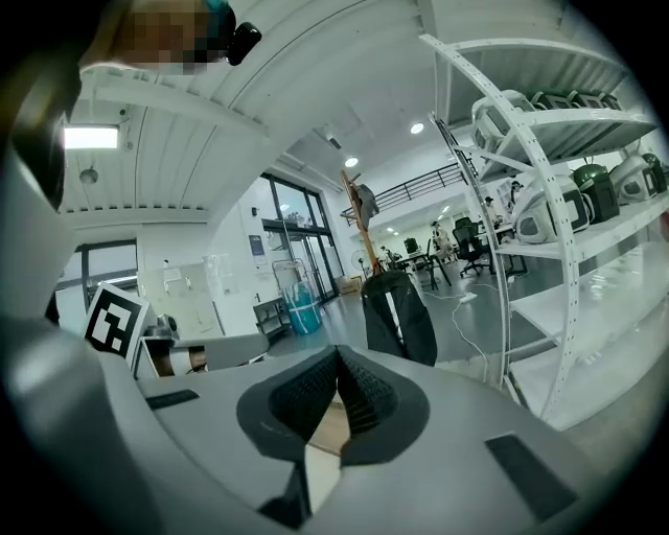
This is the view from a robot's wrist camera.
Question: 0.5 m — is point x=375, y=304 closer than that to the camera? (Y/N)
Answer: N

Question: Tell me the distance from the viewpoint to point x=232, y=186. Measure in m. No need to be exact. Leave out the unit.
Answer: 1.9

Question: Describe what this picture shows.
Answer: A wide-angle view from a grey gripper with black textured jaws looks out over a bright white indoor workspace with shelving, a coat stand and desks in the background.

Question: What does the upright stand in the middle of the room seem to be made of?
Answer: It seems to be made of wood.

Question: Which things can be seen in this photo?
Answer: There are white shelves holding white and green devices, a wooden stand, a black item hanging or leaning by it, a blue container, a black-and-white marker, an office chair, desks and glass doors.

Question: is the point seen at x=399, y=317 behind point x=361, y=341 depth-wise
(Y/N)
Answer: N

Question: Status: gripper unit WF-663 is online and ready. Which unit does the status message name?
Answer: The status message names unit WF-663.

Question: distance camera point x=330, y=298
Measure in m. No need to be exact. Leave out the unit.
Answer: 5.3

